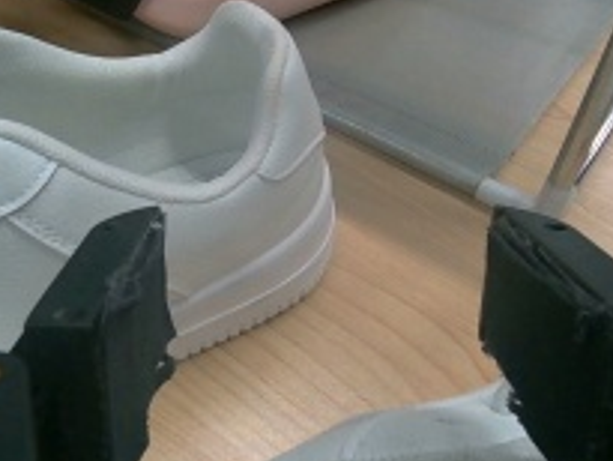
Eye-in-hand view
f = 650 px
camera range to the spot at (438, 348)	9.6 in
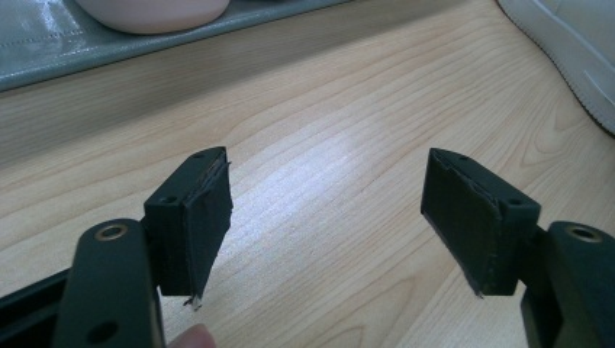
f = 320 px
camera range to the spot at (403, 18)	11.6 in
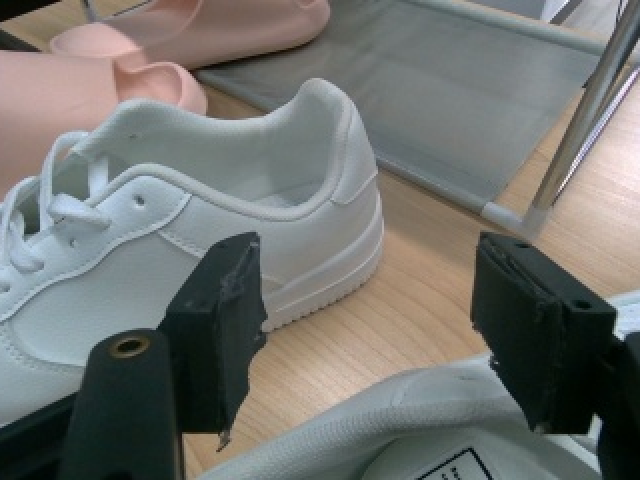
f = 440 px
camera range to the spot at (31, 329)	6.7 in
